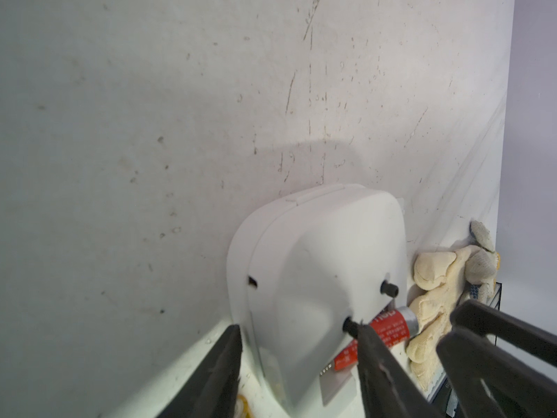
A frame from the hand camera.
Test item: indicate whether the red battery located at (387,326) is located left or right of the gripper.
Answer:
right
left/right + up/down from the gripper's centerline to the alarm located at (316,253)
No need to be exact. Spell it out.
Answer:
right one centimetre; up three centimetres
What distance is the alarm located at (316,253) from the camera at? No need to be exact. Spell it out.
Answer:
nine centimetres
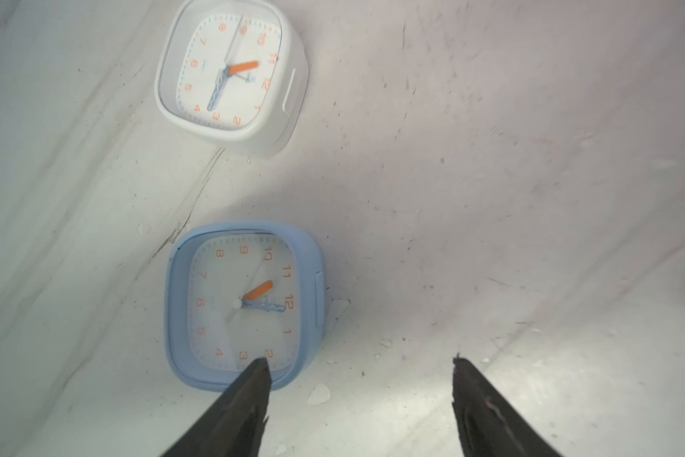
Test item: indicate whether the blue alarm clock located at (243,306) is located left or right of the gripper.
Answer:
left
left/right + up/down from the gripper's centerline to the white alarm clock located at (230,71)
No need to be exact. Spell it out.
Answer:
left nine centimetres; up ten centimetres
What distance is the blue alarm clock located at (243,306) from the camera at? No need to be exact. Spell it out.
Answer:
sixteen centimetres
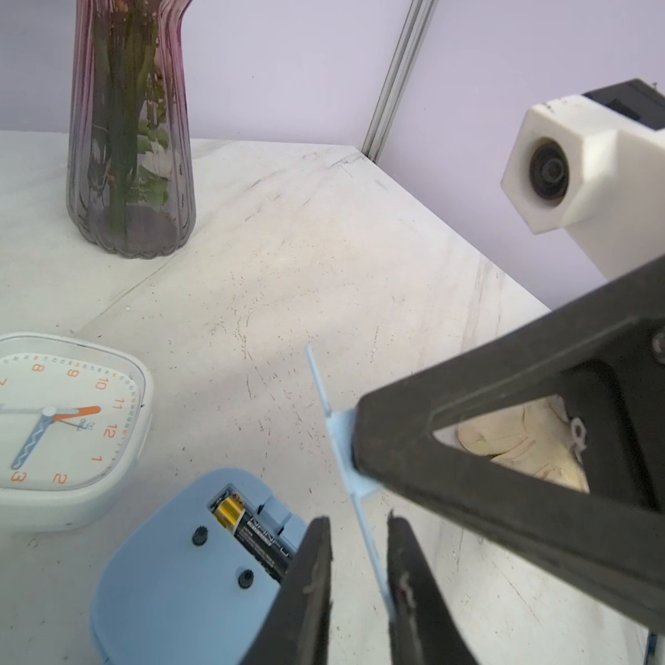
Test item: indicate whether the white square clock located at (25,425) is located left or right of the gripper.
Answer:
left
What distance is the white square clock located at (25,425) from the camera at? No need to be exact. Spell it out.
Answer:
nineteen centimetres
